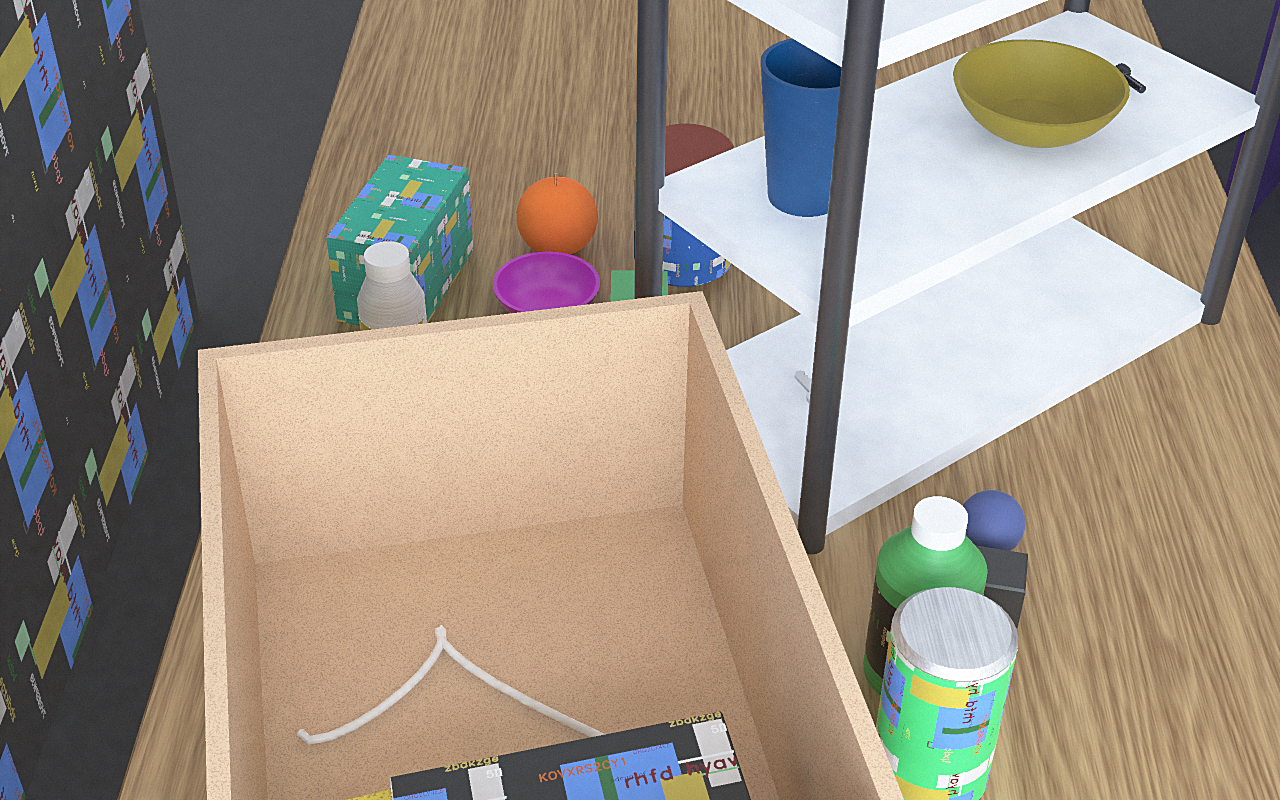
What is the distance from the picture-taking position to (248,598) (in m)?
1.004

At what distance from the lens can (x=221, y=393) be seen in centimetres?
99.5

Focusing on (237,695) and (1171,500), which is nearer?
(237,695)

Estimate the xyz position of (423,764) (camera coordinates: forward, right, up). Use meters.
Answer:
(0.977, -0.123, -0.207)

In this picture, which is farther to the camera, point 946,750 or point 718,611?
point 718,611

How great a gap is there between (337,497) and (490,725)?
7.13 inches

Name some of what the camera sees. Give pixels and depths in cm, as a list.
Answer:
- bowl [545,282]: 132.9 cm
- cup [799,126]: 102.9 cm

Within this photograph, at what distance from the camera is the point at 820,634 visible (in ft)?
2.731

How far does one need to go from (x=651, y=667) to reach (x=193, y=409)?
4.107 feet

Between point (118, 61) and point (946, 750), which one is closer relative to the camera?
point (946, 750)

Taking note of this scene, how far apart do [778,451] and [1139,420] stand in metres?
0.266

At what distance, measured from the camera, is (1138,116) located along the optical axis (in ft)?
3.855

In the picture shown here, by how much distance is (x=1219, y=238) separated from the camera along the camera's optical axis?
1262 millimetres

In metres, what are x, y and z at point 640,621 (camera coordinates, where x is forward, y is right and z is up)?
(1.063, 0.000, -0.137)

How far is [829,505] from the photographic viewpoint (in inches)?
44.31

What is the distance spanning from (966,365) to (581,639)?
371 millimetres

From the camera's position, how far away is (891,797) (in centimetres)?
75.9

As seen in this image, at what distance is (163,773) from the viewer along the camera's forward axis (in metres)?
0.974
